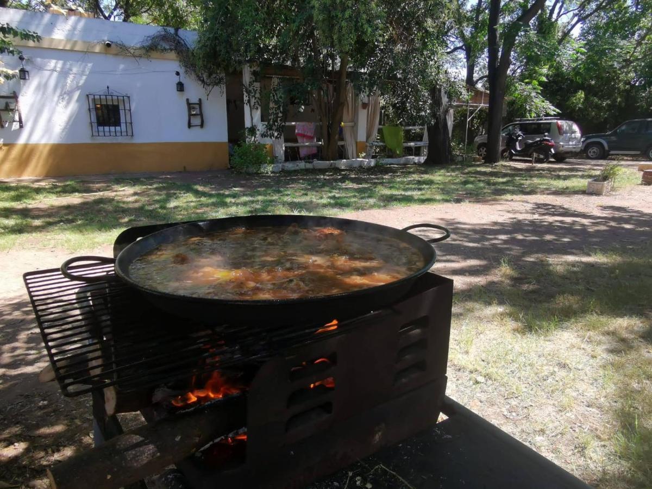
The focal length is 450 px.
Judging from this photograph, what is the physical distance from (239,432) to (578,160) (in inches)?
813

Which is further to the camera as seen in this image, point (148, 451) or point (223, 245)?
point (223, 245)

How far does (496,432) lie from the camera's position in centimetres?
207

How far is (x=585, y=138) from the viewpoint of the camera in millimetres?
20344

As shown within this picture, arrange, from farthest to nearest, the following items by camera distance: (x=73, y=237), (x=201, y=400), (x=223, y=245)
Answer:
(x=73, y=237) > (x=223, y=245) > (x=201, y=400)

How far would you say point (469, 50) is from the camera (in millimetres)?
21516

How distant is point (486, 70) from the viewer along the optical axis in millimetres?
24859

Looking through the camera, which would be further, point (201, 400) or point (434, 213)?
point (434, 213)

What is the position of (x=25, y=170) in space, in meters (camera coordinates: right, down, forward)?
(-7.11, -1.74, 10.74)

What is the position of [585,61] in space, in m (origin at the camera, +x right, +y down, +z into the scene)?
(10.17, -7.19, 17.81)

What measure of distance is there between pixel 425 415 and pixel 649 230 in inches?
248

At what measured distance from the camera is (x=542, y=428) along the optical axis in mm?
2377

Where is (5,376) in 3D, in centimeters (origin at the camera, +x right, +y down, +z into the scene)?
(-199, 82, 282)

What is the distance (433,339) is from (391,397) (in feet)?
0.99

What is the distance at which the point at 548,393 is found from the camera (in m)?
2.64

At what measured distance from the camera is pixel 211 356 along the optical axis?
1372mm

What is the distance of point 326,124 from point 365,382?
12987mm

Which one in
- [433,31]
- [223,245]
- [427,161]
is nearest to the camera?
[223,245]

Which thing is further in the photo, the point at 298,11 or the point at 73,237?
the point at 298,11

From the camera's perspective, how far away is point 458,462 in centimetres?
190

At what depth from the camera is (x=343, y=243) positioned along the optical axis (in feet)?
7.70

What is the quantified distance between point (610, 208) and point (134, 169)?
432 inches

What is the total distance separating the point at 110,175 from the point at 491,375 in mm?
11107
